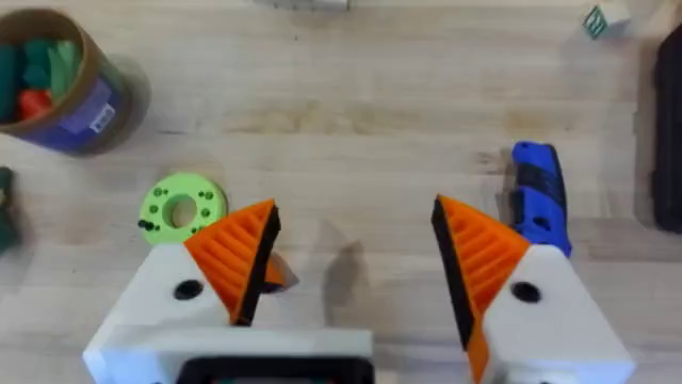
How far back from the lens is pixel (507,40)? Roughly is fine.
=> About 48cm
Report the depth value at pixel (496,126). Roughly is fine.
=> About 44cm
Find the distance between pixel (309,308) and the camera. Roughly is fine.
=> About 40cm
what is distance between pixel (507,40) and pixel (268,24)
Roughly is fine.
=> About 30cm
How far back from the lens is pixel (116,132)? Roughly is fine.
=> About 46cm
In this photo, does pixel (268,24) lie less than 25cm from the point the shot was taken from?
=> No
